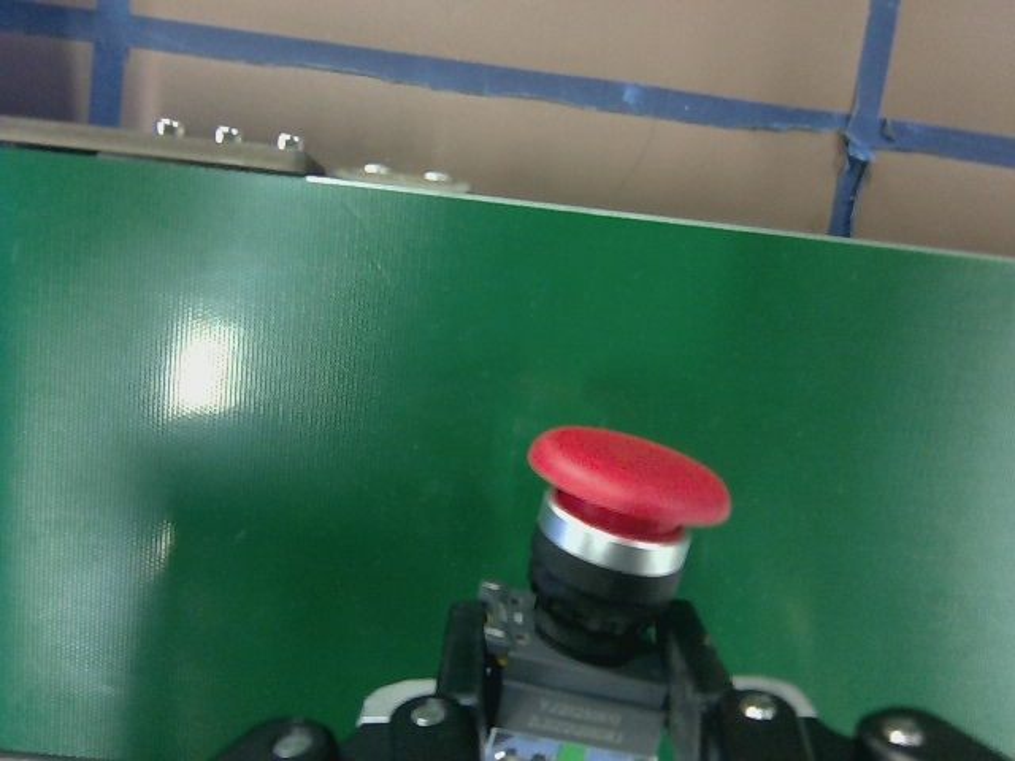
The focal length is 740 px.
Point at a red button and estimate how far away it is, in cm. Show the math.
Pixel: (631, 487)
Edge pixels: (530, 454), (726, 519)
Span in pixels = √((726 − 530)² + (519 − 454)²) = 206 px
True span ≈ 4.0 cm
Distance from the camera = focal length × true span / span in pixels = 740 × 4.0 / 206 = 14.4 cm
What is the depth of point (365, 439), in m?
0.179
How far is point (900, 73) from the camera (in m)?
0.245
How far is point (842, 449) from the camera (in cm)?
18.6
